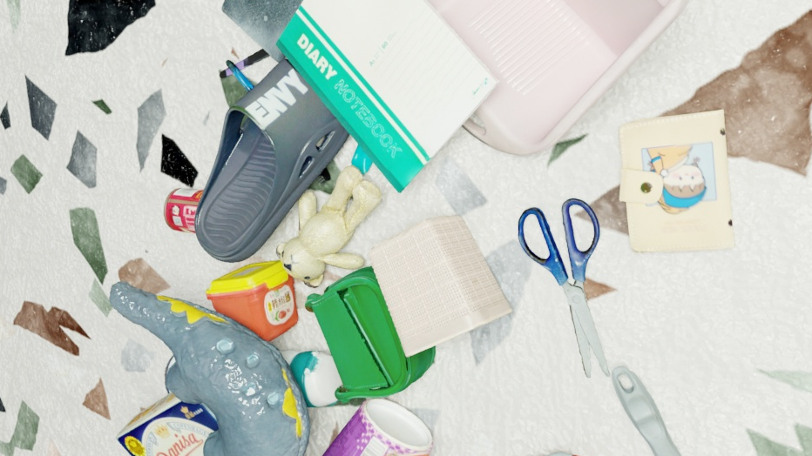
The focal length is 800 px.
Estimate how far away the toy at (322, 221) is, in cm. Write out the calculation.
Edges: (357, 168), (304, 284)
Real span parallel to the image plane ≈ 13.5 cm
Span in the image = √((357 − 304)² + (284 − 168)²) = 128 px
Depth = focal length × real span / span in the image = 800 × 13.5 / 128 = 84.4 cm
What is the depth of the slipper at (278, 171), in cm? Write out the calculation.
Edges: (318, 96), (198, 241)
Real span parallel to the image plane ≈ 19.7 cm
Span in the image = √((318 − 198)² + (241 − 96)²) = 188 px
Depth = focal length × real span / span in the image = 800 × 19.7 / 188 = 83.8 cm
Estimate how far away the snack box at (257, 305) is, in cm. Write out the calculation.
Edges: (207, 299), (296, 299)
Real span parallel to the image plane ≈ 10.0 cm
Span in the image = 296 − 207 = 89 px
Depth = focal length × real span / span in the image = 800 × 10.0 / 89 = 89.9 cm
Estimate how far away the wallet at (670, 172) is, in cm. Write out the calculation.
Edges: (678, 114), (678, 252)
Real span parallel to the image plane ≈ 11.6 cm
Span in the image = 252 − 114 = 138 px
Depth = focal length × real span / span in the image = 800 × 11.6 / 138 = 67.2 cm
